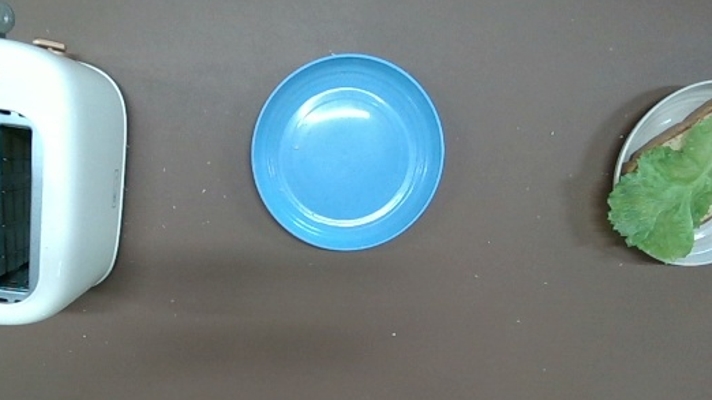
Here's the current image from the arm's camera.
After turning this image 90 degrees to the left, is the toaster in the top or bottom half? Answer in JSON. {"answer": "bottom"}
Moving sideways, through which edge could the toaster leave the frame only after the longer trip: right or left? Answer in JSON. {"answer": "right"}
